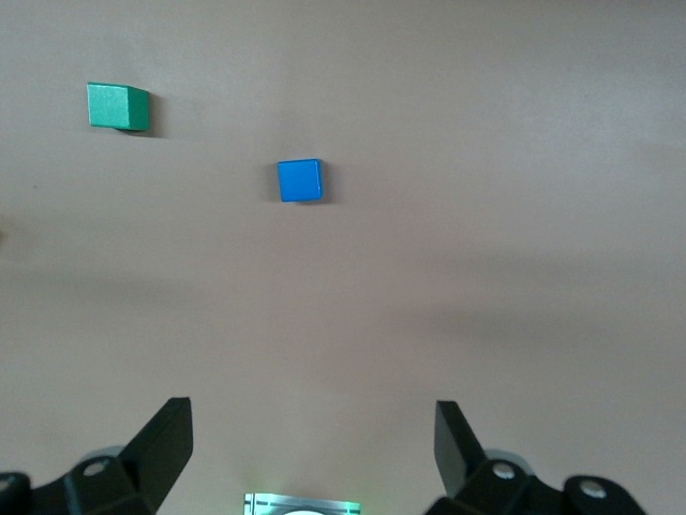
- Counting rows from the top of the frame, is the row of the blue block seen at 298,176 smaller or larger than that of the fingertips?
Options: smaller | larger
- smaller
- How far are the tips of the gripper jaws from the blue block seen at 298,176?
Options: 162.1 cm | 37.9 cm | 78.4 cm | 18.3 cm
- 37.9 cm
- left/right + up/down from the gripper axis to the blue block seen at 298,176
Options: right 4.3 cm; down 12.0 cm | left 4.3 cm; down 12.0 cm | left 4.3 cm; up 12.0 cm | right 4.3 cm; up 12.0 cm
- left 4.3 cm; up 12.0 cm
